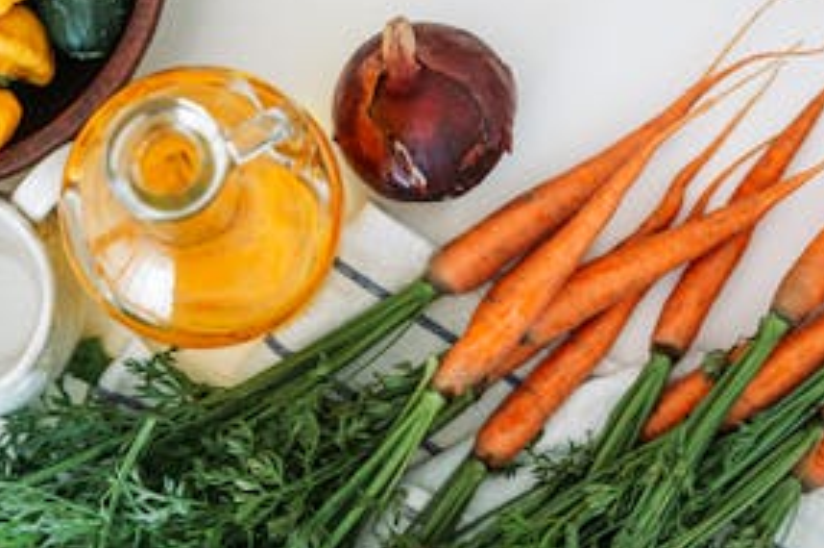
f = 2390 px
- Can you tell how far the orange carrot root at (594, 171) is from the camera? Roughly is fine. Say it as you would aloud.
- Ninety-four centimetres
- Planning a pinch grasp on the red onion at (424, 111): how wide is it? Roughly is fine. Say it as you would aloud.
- Seven centimetres
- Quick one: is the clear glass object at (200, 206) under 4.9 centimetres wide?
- No
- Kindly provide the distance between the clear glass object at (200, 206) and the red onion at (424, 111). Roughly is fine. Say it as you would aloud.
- Eleven centimetres
